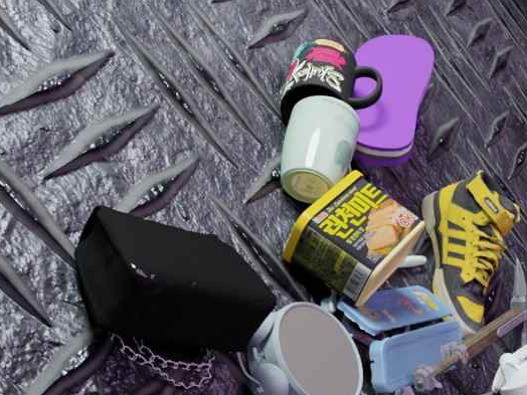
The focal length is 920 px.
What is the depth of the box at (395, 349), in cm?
107.3
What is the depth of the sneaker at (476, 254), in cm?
122.1
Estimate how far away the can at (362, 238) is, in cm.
101.6
